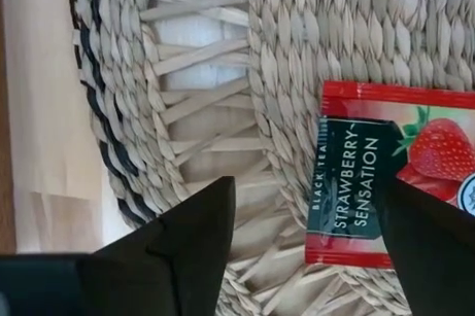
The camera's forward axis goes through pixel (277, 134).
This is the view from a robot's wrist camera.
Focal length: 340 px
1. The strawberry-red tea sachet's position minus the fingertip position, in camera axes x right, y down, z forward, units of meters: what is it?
0.050, -0.016, -0.003
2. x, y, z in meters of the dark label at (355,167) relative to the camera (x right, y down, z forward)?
0.027, 0.011, 0.112
